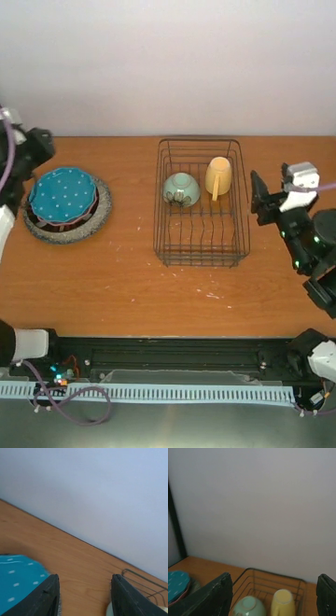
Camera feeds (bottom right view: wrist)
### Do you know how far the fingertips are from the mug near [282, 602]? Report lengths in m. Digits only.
0.361

